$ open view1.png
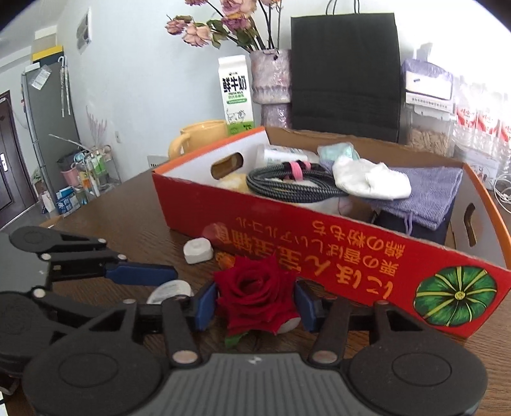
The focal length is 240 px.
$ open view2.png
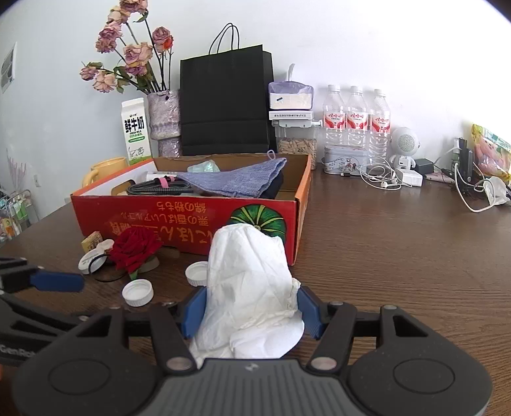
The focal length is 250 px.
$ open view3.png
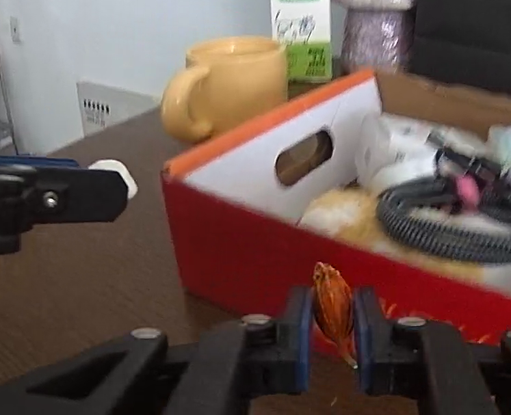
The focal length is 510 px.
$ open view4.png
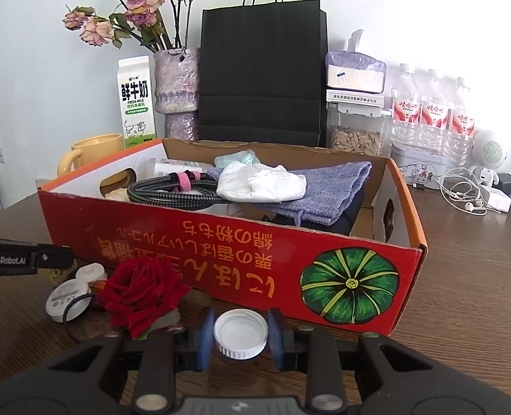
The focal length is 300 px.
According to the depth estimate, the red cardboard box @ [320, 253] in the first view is 154 millimeters from the camera.
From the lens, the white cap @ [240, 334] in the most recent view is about 121 millimeters away.
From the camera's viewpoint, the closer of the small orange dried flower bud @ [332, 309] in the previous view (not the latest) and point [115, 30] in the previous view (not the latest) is the small orange dried flower bud @ [332, 309] in the previous view (not the latest).
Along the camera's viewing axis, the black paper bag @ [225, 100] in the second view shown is 596 millimeters out.
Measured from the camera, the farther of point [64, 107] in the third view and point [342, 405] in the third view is point [64, 107] in the third view.
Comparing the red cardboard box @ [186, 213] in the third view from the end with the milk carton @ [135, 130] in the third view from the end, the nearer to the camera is the red cardboard box.
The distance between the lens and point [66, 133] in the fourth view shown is 925 millimeters.
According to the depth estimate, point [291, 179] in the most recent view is 243 millimeters from the camera.
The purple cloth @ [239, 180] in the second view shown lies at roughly 313 millimeters from the camera.
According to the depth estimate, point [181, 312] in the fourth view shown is 192 millimeters from the camera.
